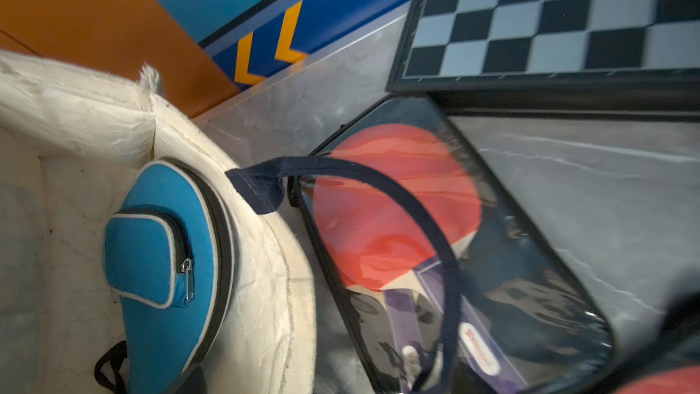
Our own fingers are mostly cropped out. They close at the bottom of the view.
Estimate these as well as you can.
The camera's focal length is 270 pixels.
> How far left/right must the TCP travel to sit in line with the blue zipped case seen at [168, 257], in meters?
0.137 m to the left
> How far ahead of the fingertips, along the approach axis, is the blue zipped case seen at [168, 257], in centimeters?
13.0 cm
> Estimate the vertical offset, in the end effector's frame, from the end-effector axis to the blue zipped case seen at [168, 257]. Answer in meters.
0.037 m down
